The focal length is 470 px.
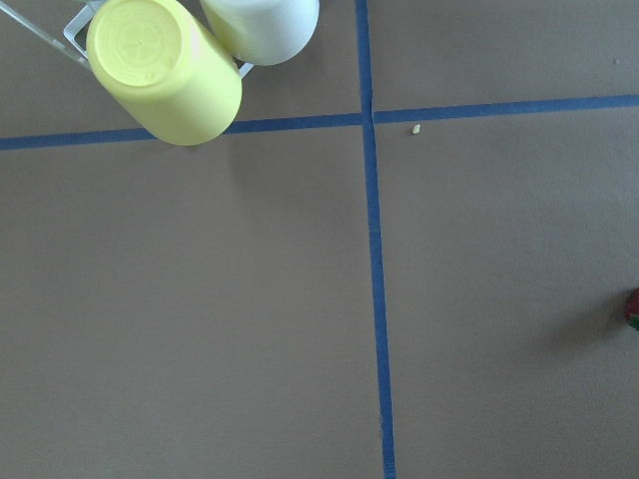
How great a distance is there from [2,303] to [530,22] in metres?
0.50

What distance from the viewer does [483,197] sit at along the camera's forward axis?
382 mm

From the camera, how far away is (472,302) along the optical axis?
1.262 ft

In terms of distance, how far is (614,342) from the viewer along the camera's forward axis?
1.257ft

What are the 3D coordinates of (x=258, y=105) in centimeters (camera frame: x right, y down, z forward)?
(-5.0, -11.0, 38.4)

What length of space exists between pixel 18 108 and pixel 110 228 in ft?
0.41

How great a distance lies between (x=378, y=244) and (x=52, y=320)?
28.0 cm

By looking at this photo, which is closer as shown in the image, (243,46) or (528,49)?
(243,46)

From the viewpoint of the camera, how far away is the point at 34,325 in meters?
0.39

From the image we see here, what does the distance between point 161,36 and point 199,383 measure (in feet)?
0.90

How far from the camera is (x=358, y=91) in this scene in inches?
15.04

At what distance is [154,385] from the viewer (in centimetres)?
39.1

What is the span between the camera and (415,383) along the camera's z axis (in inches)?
15.24

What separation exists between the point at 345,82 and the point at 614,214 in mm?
246

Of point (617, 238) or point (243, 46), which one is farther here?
point (617, 238)

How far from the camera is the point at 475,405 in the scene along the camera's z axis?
38.7 centimetres

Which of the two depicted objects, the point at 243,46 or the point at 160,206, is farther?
the point at 160,206

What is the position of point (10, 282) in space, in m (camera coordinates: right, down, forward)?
(-0.260, 0.036, 0.391)

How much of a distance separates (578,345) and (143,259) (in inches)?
14.47

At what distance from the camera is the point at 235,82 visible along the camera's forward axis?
292mm

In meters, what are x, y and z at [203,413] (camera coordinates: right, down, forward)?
(-0.097, 0.146, 0.391)
